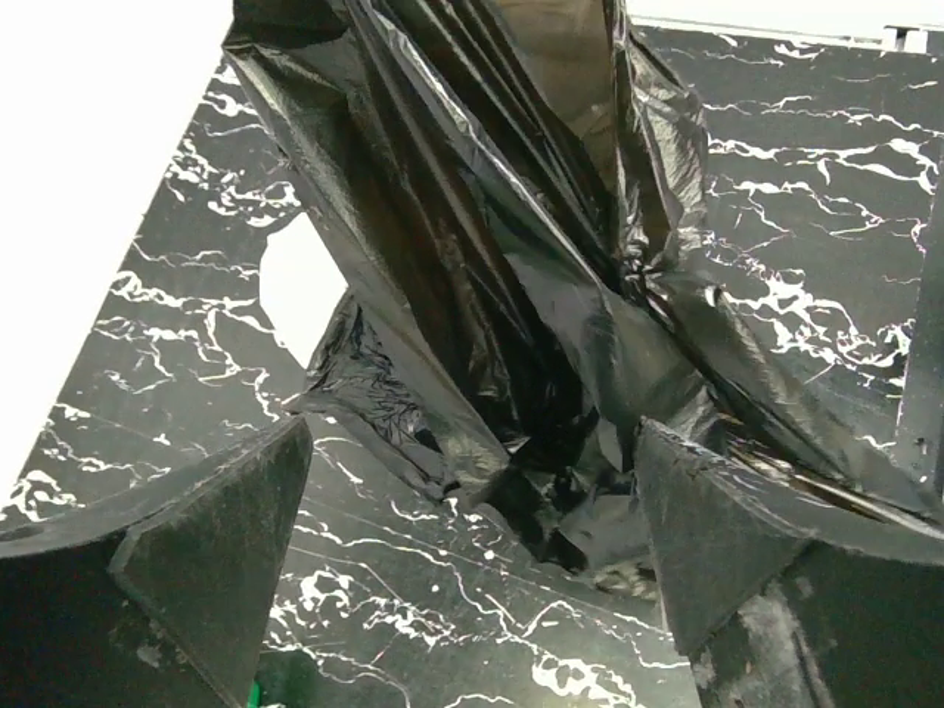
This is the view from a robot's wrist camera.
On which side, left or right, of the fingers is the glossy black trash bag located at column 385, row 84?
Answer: left
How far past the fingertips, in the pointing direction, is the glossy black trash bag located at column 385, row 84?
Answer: about 6.4 cm
